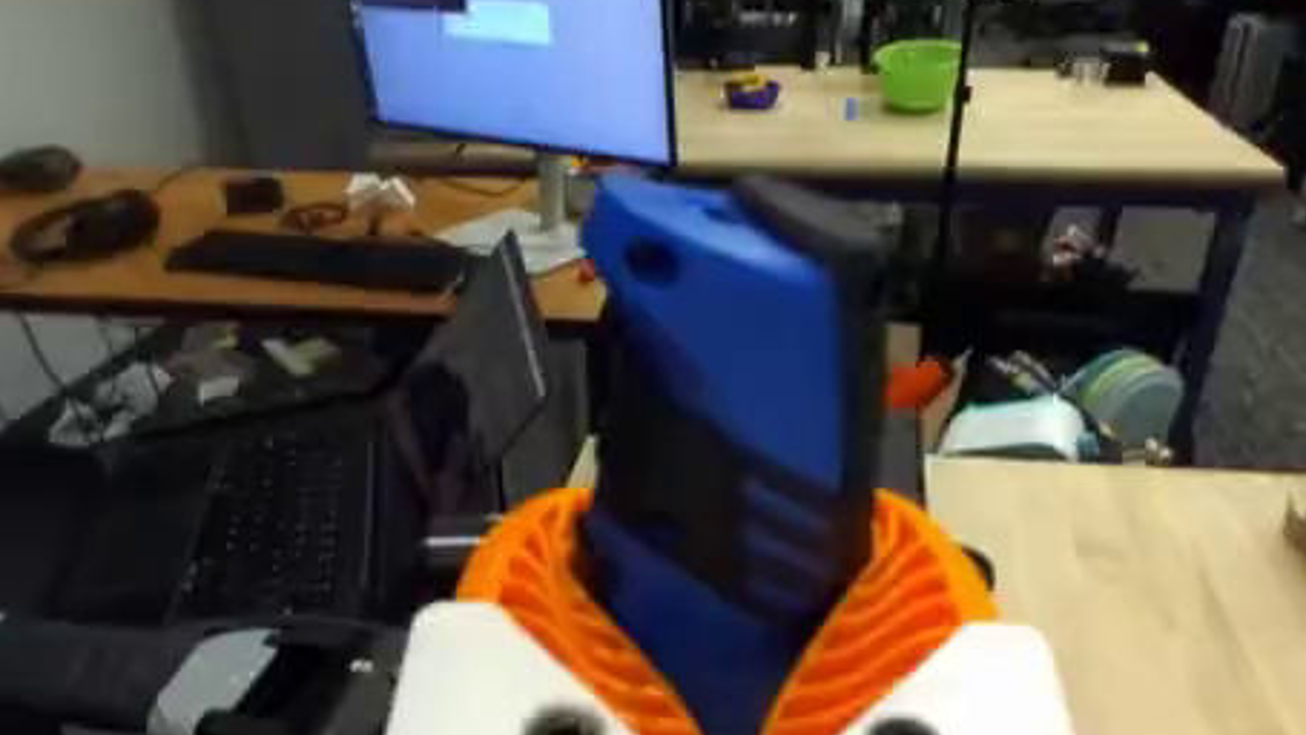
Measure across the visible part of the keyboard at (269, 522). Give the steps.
Actual span ≈ 12.9 cm
Opposite edges: (202, 522), (368, 522)
Span in the image = 368 - 202 = 166 px
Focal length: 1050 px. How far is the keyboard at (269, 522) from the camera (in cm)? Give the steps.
Distance = focal length * actual span / span in the image = 1050 * 12.9 / 166 = 81.6 cm
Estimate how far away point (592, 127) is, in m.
1.537
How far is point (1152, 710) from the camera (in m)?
0.677
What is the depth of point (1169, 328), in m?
2.342
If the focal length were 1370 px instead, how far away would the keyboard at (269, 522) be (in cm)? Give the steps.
Distance = focal length * actual span / span in the image = 1370 * 12.9 / 166 = 106.5 cm
